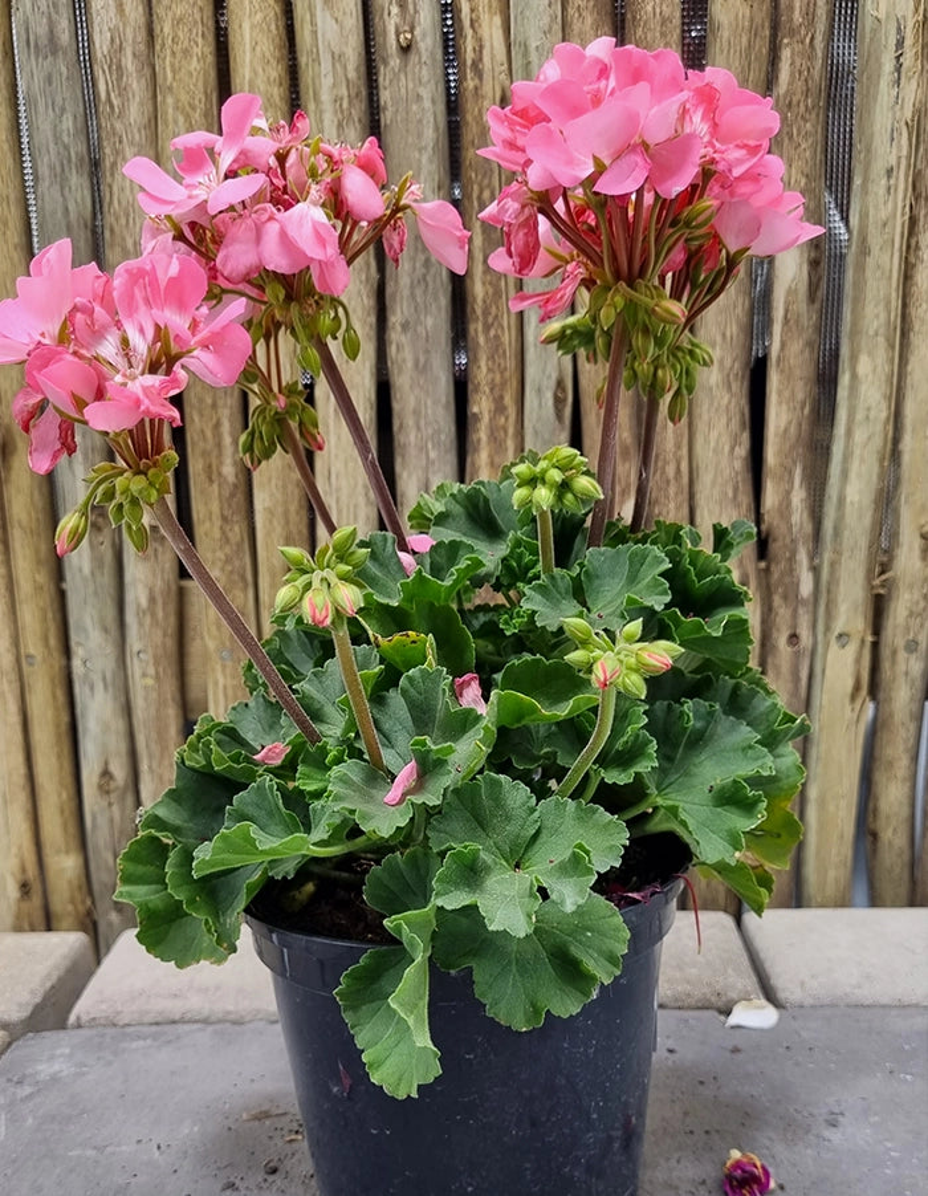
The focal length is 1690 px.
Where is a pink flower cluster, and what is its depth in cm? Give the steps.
Pixel: (287, 202)
Edge pixels: (125, 173), (467, 234)
Apparent size = √((467 - 125)² + (234 - 173)²) = 347 px
True size ≈ 13.5 cm
Depth = focal length · true size / apparent size = 1690 · 13.5 / 347 = 65.7 cm
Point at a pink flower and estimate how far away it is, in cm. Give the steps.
Pixel: (443, 232)
Edge pixels: (424, 200), (464, 271)
Apparent size = √((464 - 424)² + (271 - 200)²) = 81 px
True size ≈ 3.4 cm
Depth = focal length · true size / apparent size = 1690 · 3.4 / 81 = 70.9 cm
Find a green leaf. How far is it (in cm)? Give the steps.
Pixel: (536, 959)
Edge pixels: (439, 965), (625, 951)
Apparent size = √((625 - 439)² + (965 - 951)²) = 187 px
True size ≈ 7.4 cm
Depth = focal length · true size / apparent size = 1690 · 7.4 / 187 = 66.9 cm
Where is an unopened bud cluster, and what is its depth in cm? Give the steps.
Pixel: (118, 500)
Edge pixels: (55, 545), (176, 459)
Apparent size = √((176 - 55)² + (545 - 459)²) = 148 px
True size ≈ 5.5 cm
Depth = focal length · true size / apparent size = 1690 · 5.5 / 148 = 62.8 cm
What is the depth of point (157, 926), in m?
0.742
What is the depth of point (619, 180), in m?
0.627
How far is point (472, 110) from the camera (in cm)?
105.0
